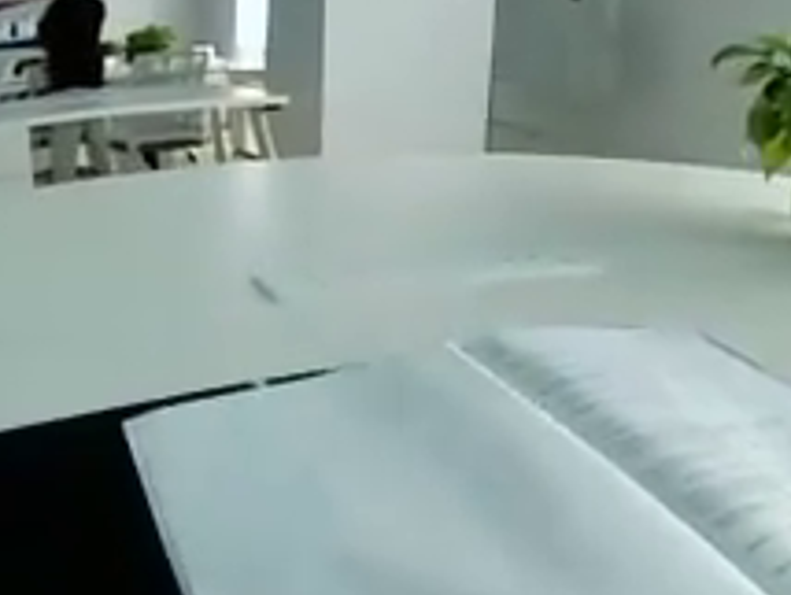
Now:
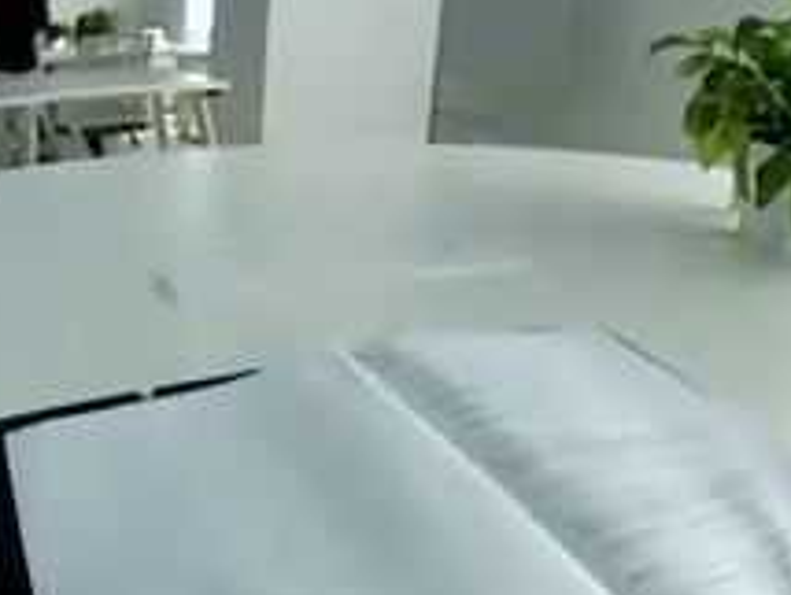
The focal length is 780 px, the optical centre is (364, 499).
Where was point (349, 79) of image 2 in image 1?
[404, 93]
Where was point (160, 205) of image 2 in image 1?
[243, 211]
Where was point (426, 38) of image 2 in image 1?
[479, 52]
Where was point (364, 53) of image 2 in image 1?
[418, 67]
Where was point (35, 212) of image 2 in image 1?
[113, 220]
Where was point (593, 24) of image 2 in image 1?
[642, 34]
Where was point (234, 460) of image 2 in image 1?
[357, 442]
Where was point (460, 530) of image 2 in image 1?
[581, 504]
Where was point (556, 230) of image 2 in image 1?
[629, 235]
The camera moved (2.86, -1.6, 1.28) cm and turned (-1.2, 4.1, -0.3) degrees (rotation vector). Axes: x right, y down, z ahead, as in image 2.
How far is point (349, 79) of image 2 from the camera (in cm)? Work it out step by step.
Match in image 1: (404, 93)
Lens distortion: too large to triangulate
Depth by eye ≈ 266.9 cm
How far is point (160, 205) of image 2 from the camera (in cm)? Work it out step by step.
Match in image 1: (243, 211)
Lens distortion: too large to triangulate
Depth by eye ≈ 72.4 cm
